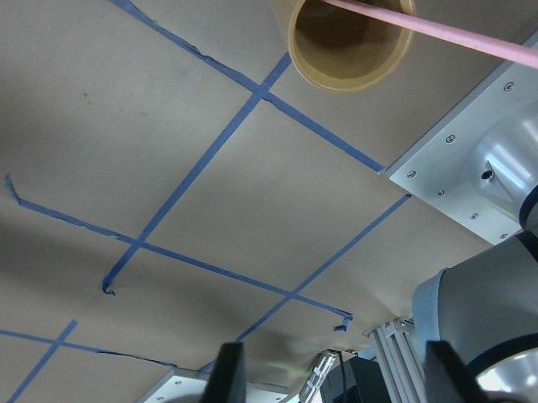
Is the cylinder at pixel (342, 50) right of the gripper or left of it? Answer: right
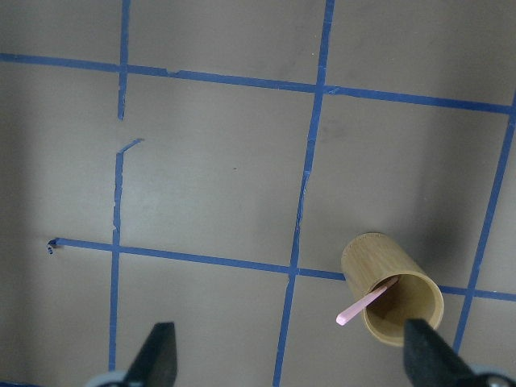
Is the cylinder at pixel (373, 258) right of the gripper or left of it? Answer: right
